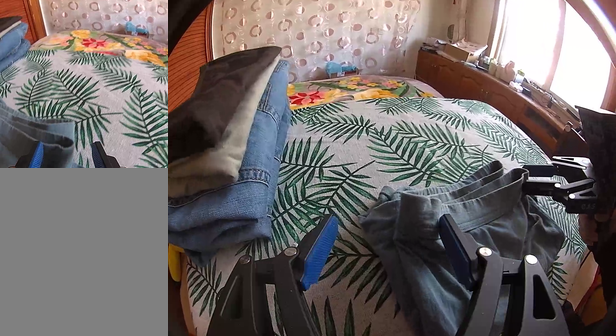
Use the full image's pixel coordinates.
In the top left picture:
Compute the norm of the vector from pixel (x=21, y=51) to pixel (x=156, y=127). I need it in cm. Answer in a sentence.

From pixel (x=21, y=51) to pixel (x=156, y=127) it is 41.9 centimeters.

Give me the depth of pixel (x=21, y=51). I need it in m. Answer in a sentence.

Seen from the camera, pixel (x=21, y=51) lies at a depth of 0.419 meters.

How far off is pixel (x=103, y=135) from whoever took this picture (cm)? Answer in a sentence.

Pixel (x=103, y=135) appears at a camera distance of 17.4 centimeters.

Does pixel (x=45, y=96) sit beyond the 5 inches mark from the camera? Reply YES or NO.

YES

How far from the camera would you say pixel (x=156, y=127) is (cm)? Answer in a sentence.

Relative to the camera, pixel (x=156, y=127) sits at a depth of 17.7 centimeters.

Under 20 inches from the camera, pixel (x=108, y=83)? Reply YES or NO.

YES

